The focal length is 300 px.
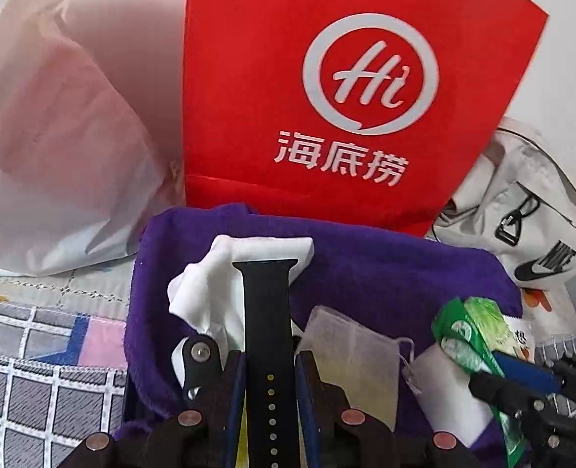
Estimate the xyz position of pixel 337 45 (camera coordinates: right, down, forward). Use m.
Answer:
(0.029, -0.110, 0.150)

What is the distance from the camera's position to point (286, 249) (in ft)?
0.57

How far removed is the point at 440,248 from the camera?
26.2 cm

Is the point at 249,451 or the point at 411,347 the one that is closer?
the point at 249,451

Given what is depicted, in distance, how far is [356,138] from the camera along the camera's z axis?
0.20m

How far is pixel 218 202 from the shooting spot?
0.24 meters

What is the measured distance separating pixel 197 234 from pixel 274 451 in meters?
0.16

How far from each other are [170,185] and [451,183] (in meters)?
0.24

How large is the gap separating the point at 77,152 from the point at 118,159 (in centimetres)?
3.6

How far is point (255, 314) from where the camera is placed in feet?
0.43

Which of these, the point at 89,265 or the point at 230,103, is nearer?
the point at 230,103

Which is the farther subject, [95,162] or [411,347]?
[411,347]

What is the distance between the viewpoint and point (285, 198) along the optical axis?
0.24 metres

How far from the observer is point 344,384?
6.06 inches

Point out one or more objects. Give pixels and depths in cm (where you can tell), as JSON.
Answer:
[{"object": "black watch strap", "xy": [269, 330], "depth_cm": 12.6}, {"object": "checked bedsheet", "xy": [3, 384]}, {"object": "purple towel", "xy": [373, 271], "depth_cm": 25.7}, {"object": "red paper bag", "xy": [348, 88], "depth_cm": 17.0}, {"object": "white cloth", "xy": [220, 281], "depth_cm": 15.8}, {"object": "white plastic bag", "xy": [27, 137], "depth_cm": 10.1}]

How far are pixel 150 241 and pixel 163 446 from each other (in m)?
0.15

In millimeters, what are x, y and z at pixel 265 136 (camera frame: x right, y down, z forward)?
(-14, -66, 197)

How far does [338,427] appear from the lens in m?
0.07
